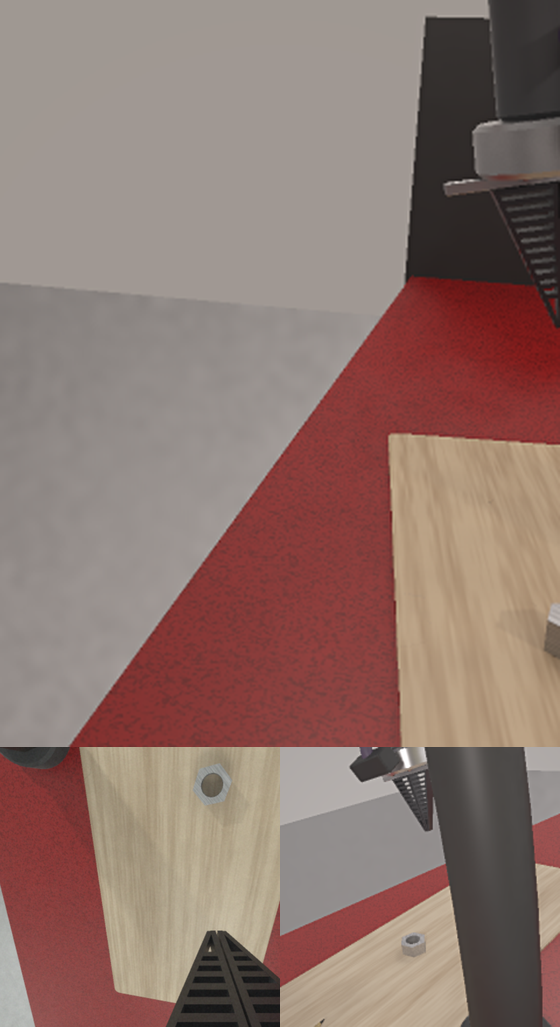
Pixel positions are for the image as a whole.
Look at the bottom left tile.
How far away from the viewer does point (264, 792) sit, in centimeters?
19.0 cm
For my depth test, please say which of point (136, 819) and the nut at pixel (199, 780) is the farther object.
Point (136, 819)
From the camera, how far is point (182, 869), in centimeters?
25.1 cm
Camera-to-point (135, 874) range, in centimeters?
27.5 cm
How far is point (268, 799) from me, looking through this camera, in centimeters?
19.1 cm
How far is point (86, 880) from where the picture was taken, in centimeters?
30.8 cm
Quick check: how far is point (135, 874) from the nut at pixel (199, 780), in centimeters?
13.2 cm
